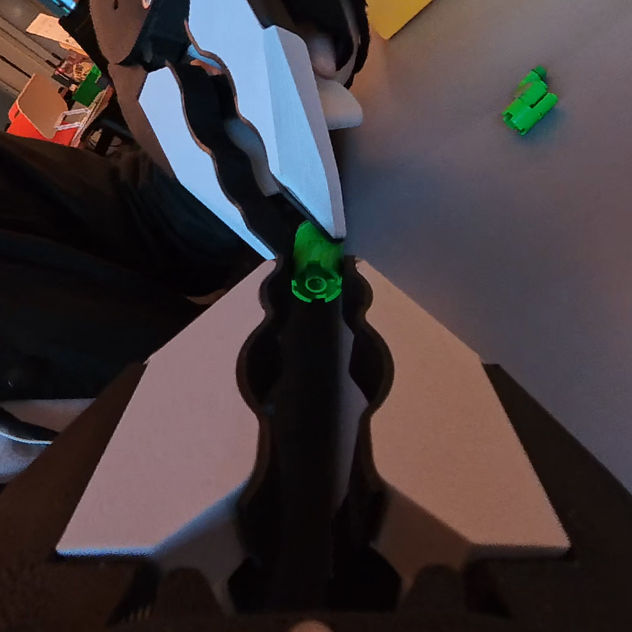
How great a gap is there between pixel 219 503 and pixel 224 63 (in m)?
0.140

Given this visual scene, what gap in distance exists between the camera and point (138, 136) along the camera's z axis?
202 millimetres

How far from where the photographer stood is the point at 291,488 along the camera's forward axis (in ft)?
0.734

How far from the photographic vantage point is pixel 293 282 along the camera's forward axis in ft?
0.482

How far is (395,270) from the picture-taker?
0.884ft

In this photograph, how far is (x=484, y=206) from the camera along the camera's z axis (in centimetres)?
24.4

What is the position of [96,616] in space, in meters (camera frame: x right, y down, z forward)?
(-0.025, 0.034, 0.058)

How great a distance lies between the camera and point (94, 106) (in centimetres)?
272.6

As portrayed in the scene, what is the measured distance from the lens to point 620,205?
7.52 inches

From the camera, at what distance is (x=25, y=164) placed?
0.339 m

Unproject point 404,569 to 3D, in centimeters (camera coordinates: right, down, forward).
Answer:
(1.3, 3.8, 7.6)

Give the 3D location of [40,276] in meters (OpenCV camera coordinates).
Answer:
(-0.168, -0.024, 0.303)

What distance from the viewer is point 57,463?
76 millimetres
